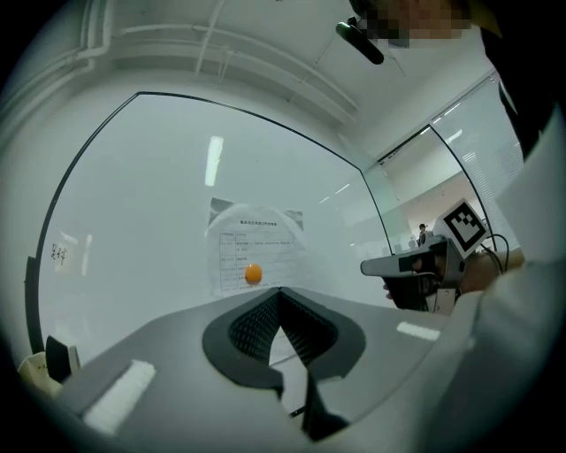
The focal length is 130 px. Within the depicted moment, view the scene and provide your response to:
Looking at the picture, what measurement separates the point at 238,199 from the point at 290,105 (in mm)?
2291

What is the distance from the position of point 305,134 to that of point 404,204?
9.898ft

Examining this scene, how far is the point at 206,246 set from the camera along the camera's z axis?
0.650ft

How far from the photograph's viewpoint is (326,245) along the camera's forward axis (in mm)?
343

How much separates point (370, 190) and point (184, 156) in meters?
0.932

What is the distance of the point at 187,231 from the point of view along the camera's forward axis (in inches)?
7.47

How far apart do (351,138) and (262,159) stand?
254.1cm

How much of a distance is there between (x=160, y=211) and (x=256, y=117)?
0.467 m

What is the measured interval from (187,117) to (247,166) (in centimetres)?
24.7

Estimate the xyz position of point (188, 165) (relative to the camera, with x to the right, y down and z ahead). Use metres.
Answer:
(-0.195, -0.124, 0.228)

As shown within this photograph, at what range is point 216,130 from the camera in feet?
0.978

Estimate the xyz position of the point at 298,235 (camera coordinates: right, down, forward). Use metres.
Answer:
(0.035, 0.025, 0.304)

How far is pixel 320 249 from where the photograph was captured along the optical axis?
1.069 feet

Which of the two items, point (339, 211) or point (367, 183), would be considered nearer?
point (339, 211)

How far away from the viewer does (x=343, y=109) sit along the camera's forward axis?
6.300 ft

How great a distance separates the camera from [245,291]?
0.665 ft

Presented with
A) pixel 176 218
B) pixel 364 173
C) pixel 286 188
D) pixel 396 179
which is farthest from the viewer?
pixel 396 179

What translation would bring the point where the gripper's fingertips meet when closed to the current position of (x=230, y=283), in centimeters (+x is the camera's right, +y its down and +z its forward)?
(-9.3, 4.1, 8.6)

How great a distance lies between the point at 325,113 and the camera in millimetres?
1992

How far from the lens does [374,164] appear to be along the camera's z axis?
1367 mm

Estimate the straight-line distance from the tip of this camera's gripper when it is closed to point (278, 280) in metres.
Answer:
0.140

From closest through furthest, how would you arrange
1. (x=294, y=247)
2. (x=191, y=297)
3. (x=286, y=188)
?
(x=191, y=297) → (x=294, y=247) → (x=286, y=188)

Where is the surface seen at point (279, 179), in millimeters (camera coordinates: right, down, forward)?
(-9, -122, 346)

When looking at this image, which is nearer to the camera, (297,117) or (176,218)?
(176,218)

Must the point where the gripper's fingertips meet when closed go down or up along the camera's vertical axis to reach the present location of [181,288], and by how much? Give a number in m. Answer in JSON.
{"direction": "down", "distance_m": 0.041}

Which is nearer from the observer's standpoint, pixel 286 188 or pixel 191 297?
pixel 191 297

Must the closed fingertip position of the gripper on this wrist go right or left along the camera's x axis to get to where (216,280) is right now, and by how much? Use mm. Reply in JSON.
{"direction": "left", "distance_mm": 113}
